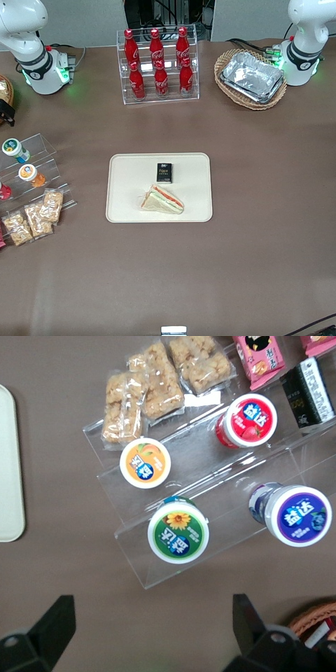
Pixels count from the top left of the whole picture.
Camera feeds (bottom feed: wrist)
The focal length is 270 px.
how much do we translate the arm in the plane at right angles to the fingers to target the green gum located at (178, 531)
Answer in a sentence.
Pointing the fingers straight at the green gum located at (178, 531) calls for a shift of 1.4 centimeters right and 1.9 centimeters up.
Suppose you drive the end effector forward by 4.7 centimeters. Would you still come up short of the green gum located at (178, 531)? True or false?
True.
